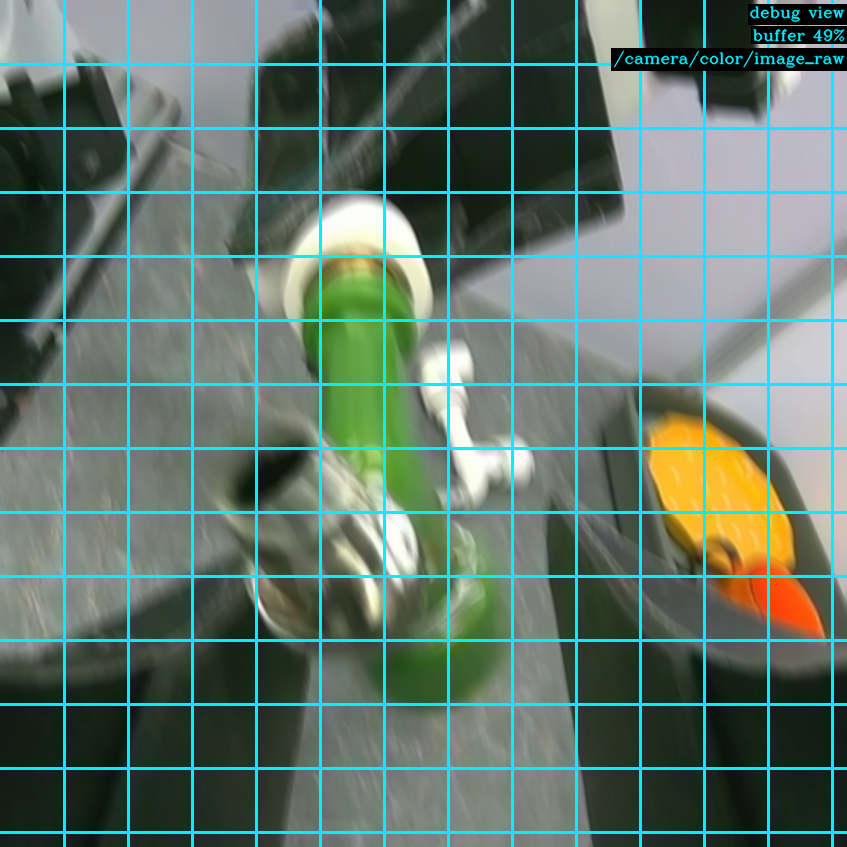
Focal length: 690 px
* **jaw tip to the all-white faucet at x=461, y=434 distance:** 43.6 cm.
